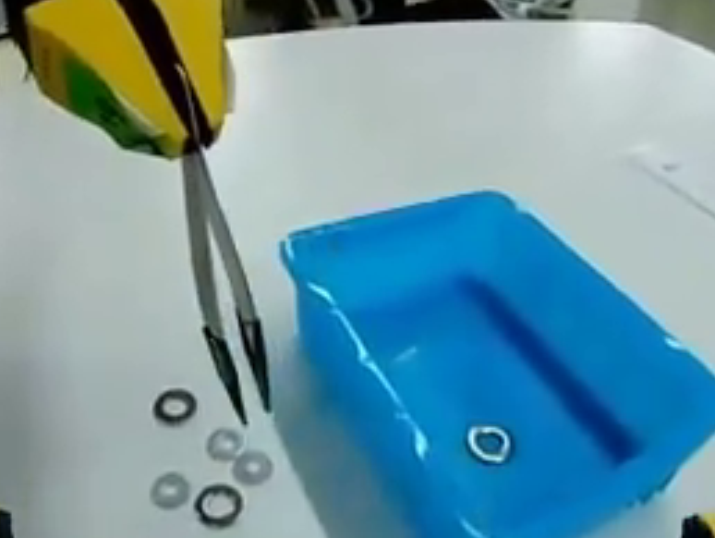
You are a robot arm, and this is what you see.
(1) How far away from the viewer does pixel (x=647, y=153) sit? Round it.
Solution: Roughly 48 cm.
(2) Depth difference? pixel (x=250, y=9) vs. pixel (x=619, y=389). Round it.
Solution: By about 241 cm.
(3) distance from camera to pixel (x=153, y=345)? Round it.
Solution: It's about 27 cm away.
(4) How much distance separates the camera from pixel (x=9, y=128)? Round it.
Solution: Close to 49 cm.
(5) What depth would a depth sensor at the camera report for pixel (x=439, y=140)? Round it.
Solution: I'd say 47 cm.
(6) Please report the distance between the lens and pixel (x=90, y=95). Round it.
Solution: I'd estimate 12 cm.
